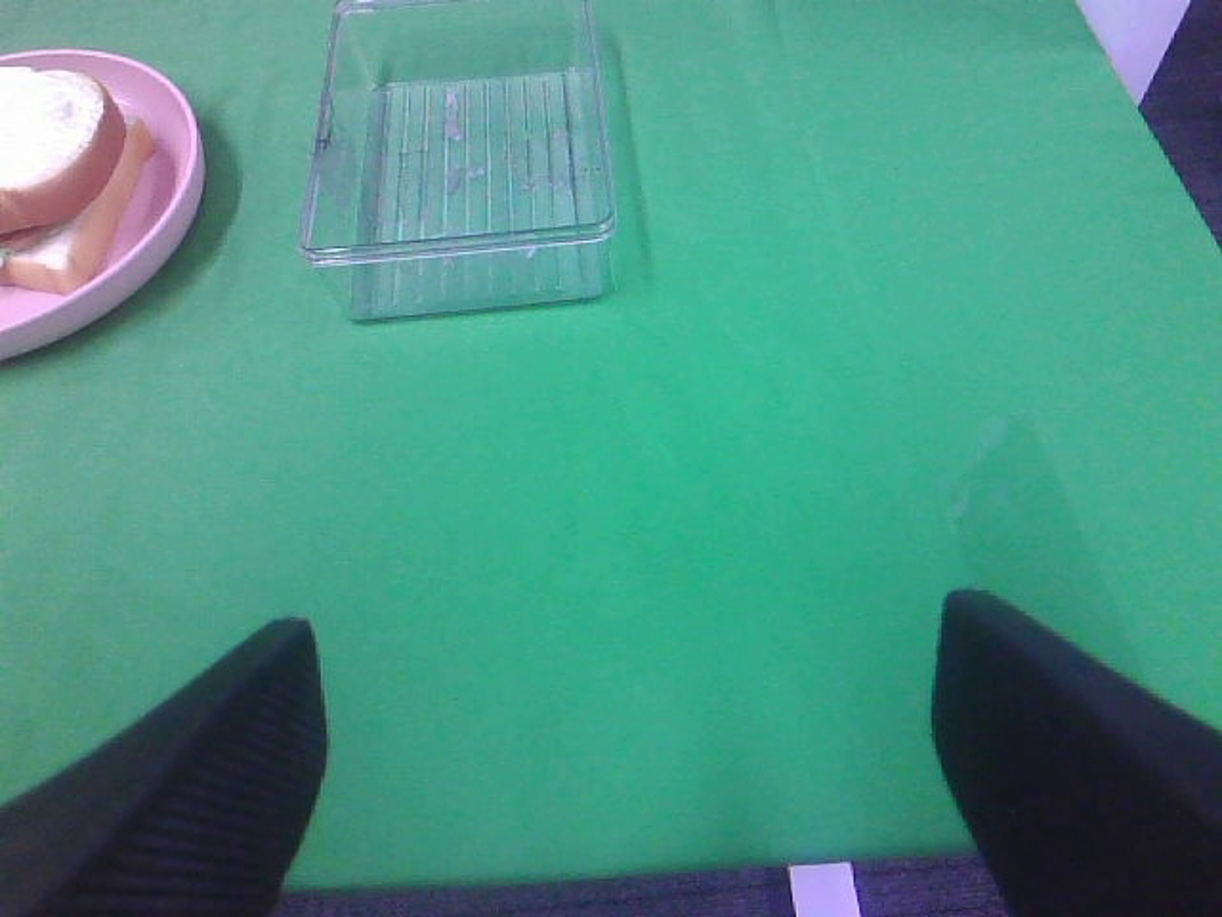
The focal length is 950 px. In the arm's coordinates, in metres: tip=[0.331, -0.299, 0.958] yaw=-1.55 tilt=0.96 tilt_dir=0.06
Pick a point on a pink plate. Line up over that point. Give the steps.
Pink plate: pixel (35, 319)
Going straight down, the gripper lands at: (630, 915)
Gap right in the image ≈ -0.249 m
Gap up in the image ≈ 0.227 m
Image right, in the arm's axes = (cos(yaw), sin(yaw)) = (cos(-1.55), sin(-1.55)) = (0.021, -1.000)
Image up, in the arm's axes = (-sin(yaw), cos(yaw)) = (1.000, 0.021)
Move = gap right * image right + gap up * image up = -0.249 * (0.021, -1.000) + 0.227 * (1.000, 0.021) = (0.222, 0.254) m
New position = tip + move = (0.331, -0.299) + (0.222, 0.254) = (0.553, -0.045) m
Distance to move = sqrt(0.222^2 + 0.254^2) = 0.337 m
Lined up before moving (within 0.02 m)? 0.337 >= 0.02, so no
